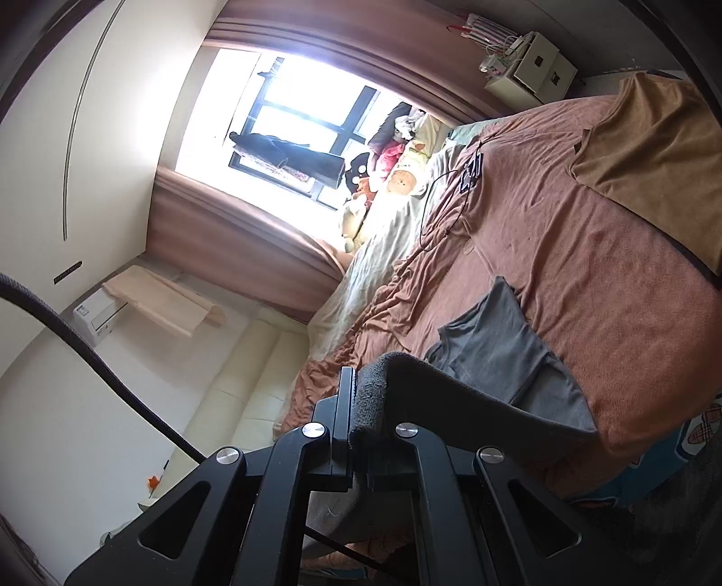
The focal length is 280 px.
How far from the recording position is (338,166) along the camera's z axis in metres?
1.986

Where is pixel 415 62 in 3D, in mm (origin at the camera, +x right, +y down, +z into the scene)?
(324, -1399, 1178)

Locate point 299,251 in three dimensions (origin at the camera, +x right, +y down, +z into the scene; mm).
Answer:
(-417, -372, 1943)

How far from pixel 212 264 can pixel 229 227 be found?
1.280 ft

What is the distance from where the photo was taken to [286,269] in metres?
2.047

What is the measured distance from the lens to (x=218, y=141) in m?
2.079

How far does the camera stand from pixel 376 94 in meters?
2.115

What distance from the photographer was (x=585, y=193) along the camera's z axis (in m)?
0.275

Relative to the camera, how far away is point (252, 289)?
7.143 ft

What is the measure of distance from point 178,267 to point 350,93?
222.3 centimetres

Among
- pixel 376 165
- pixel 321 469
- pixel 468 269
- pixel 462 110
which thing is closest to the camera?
pixel 321 469

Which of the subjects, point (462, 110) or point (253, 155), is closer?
point (462, 110)

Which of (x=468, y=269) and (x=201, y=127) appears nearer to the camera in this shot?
(x=468, y=269)

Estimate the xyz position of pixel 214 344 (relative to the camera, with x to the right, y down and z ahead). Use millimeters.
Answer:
(-1024, 283, 1820)

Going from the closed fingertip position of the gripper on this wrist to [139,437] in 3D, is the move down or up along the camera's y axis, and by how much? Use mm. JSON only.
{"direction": "down", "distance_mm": 696}

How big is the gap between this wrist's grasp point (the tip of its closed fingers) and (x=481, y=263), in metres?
0.510

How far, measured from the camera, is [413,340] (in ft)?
2.478

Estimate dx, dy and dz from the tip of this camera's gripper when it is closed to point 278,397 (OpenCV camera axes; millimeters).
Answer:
(-494, 529, 1498)

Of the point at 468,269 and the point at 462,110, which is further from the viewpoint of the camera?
the point at 462,110

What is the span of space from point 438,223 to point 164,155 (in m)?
2.167

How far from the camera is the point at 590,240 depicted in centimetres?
25.1

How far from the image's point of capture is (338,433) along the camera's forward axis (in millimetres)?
84

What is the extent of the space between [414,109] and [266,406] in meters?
2.117

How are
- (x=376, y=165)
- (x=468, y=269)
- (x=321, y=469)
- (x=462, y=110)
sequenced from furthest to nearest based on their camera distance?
(x=376, y=165) → (x=462, y=110) → (x=468, y=269) → (x=321, y=469)

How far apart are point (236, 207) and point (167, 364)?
1153mm

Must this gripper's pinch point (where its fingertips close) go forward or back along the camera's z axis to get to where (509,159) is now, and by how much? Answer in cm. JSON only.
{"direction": "forward", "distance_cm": 41.7}

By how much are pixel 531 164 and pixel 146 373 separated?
2021 mm
